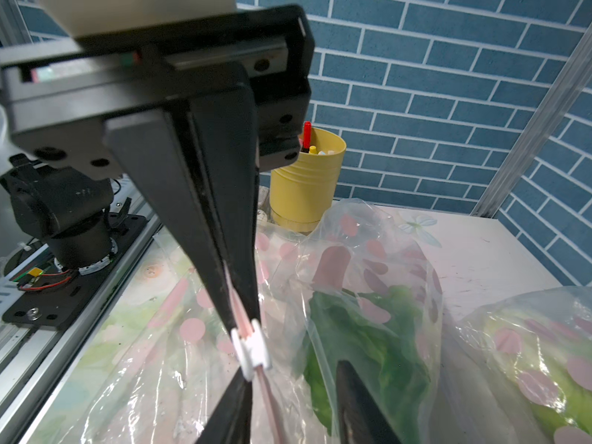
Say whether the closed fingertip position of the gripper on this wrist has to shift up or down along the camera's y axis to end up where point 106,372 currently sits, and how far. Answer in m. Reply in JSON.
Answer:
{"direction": "down", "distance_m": 0.093}

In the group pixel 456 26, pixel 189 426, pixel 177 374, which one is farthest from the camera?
pixel 456 26

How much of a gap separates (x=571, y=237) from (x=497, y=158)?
0.199 metres

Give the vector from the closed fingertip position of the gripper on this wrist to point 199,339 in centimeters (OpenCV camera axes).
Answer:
(-11.1, 7.6, 19.2)

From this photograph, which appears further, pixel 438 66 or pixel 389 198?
pixel 389 198

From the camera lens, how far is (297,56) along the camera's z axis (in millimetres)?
89

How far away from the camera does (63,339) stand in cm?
26.5

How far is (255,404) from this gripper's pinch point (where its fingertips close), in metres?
0.176

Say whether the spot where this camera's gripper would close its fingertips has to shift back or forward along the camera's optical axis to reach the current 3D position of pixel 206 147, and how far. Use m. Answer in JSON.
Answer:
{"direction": "back", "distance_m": 0.021}

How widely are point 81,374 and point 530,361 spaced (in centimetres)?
44.6

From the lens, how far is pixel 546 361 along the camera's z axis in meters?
0.237

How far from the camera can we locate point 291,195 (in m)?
0.390

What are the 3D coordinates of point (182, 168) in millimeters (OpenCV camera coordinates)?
(-33, -14, 71)

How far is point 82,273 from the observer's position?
12.53 inches

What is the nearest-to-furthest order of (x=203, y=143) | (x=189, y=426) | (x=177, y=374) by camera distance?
(x=203, y=143)
(x=189, y=426)
(x=177, y=374)

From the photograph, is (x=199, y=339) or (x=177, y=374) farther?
(x=199, y=339)

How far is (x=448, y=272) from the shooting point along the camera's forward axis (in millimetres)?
449

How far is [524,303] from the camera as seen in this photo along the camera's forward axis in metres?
0.299

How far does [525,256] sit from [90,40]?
69.4cm

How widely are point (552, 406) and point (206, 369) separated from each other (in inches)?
12.83

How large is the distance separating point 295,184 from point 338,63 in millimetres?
258

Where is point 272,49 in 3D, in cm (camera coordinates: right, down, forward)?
(-0.8, -5.2, 8.2)

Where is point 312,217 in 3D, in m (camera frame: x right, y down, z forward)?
(0.026, -0.006, 0.411)

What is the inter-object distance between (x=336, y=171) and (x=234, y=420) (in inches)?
13.42

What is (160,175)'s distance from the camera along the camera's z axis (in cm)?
7.1

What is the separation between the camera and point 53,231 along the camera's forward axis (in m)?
0.268
